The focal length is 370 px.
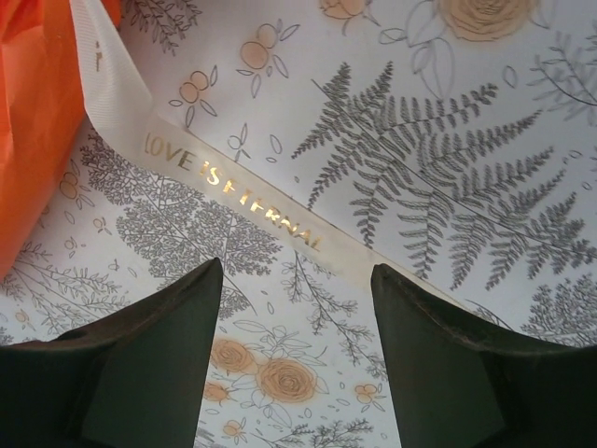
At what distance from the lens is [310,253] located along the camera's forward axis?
20.1cm

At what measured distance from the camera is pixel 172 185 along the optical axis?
0.648 ft

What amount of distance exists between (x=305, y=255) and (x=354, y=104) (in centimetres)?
8.3

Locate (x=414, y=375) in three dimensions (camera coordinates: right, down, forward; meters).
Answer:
(0.030, 0.040, 0.094)

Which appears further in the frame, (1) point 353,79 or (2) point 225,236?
(2) point 225,236

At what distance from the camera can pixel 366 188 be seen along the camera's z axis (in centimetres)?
18.2

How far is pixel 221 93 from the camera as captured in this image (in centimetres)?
17.4

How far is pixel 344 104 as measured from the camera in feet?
0.550

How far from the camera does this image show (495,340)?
7.1 centimetres

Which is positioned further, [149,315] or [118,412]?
[149,315]

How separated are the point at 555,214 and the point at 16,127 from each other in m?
0.231

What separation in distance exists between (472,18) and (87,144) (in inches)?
7.66

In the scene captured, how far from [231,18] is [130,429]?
0.158m

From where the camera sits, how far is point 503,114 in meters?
0.159

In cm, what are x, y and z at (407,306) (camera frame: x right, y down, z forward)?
(2.9, 2.3, 10.1)

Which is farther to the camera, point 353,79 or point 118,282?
point 118,282

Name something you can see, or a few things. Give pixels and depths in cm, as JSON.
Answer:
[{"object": "paper", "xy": [37, 121], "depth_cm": 13.6}]

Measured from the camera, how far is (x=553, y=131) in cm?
15.9
